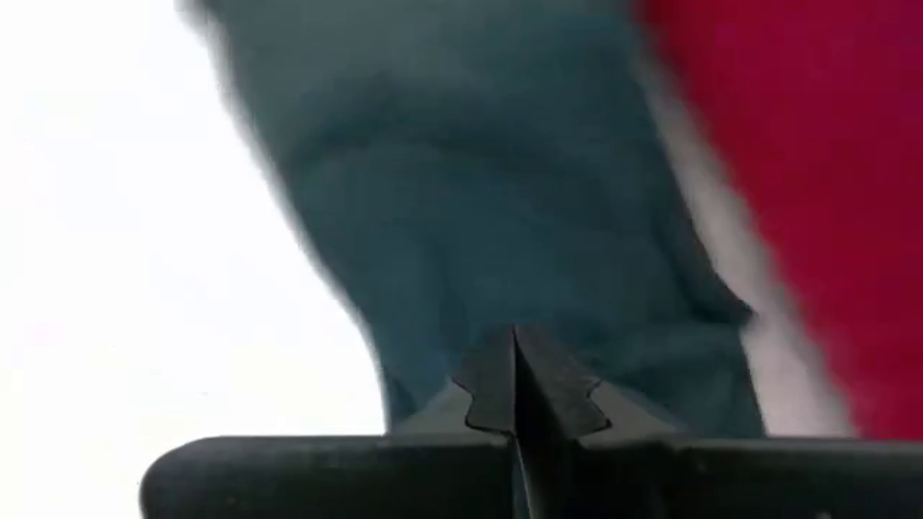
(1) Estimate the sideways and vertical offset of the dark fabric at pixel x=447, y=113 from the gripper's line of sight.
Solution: Move the gripper 1.9 centimeters left and 4.2 centimeters up.
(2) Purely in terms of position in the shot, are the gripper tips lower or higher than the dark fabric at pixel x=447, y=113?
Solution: The gripper tips are lower in the shot.
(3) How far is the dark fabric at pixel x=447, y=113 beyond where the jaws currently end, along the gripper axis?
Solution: It's 17.0 centimeters.
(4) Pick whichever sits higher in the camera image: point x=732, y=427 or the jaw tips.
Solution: In the camera image, the jaw tips appear higher than point x=732, y=427.
